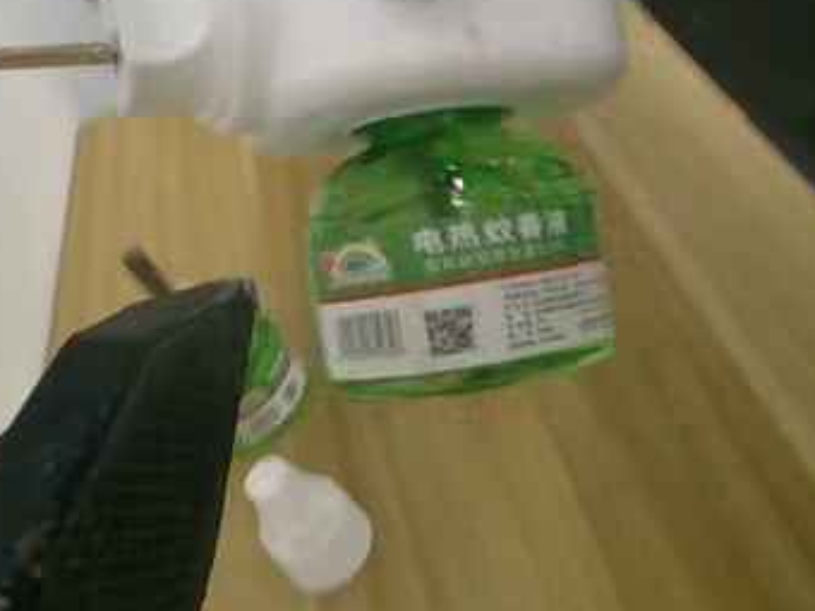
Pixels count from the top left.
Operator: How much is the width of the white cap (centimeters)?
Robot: 2.4cm.
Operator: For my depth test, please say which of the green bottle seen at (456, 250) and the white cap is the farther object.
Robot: The white cap.
